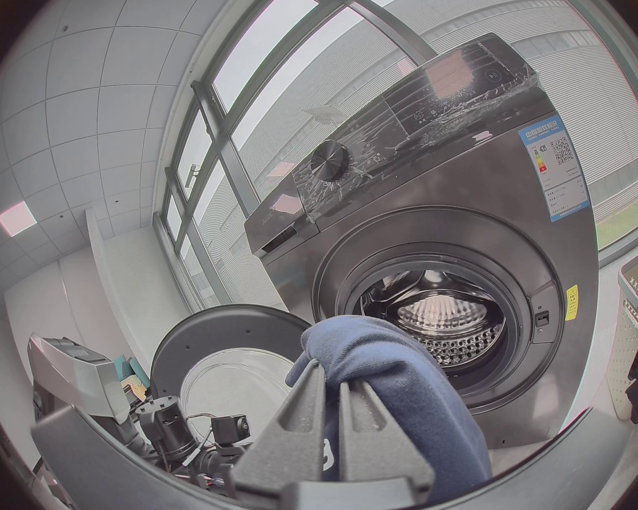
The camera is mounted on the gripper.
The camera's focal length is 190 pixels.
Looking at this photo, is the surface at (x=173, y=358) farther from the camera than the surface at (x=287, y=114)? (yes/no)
No.
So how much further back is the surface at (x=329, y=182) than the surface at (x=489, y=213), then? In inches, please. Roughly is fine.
4 inches.
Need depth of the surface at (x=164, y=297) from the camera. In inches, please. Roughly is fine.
113 inches.
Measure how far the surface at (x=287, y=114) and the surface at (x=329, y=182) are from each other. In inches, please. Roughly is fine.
49 inches.
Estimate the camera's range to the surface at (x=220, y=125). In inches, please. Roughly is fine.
57 inches.
